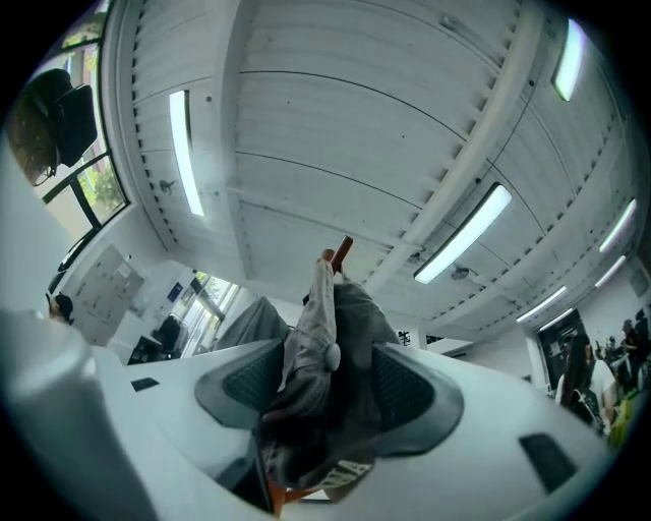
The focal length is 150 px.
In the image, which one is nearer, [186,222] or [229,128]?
[229,128]

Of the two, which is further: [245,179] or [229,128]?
[245,179]

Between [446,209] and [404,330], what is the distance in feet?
8.099

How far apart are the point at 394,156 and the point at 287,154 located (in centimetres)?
88.9

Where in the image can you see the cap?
(330, 408)

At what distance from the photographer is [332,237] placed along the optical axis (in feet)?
5.772

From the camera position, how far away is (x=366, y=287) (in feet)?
7.199

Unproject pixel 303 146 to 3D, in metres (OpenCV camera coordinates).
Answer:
(-0.180, -0.937, 1.094)

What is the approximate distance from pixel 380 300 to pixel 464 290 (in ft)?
4.706

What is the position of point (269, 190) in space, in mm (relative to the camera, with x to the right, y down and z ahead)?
(-578, -707, 1448)

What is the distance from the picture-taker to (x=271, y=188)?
4.679 ft

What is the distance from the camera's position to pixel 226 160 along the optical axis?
1106mm

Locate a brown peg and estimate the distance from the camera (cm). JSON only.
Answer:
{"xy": [344, 248], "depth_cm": 17.4}

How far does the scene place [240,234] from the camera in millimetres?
1864

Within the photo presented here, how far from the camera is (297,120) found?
948mm

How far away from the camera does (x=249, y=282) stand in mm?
2568

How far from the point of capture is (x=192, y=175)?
0.999 m

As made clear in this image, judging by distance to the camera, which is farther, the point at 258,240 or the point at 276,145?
the point at 258,240

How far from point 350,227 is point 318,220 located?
34.6 centimetres
